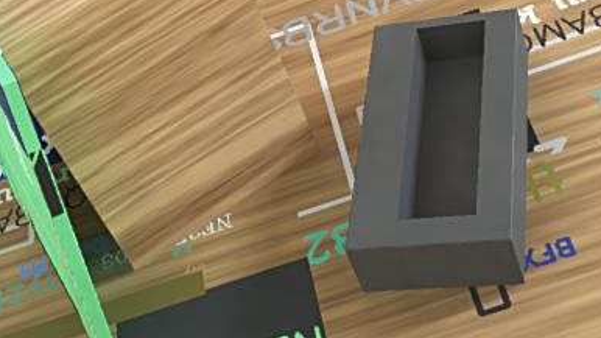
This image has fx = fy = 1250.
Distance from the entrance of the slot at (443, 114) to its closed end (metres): 0.020
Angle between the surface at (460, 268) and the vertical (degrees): 0
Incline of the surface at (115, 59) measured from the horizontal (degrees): 90
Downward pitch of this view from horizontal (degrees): 46
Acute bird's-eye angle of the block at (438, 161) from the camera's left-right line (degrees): 82
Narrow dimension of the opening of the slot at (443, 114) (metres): 0.028
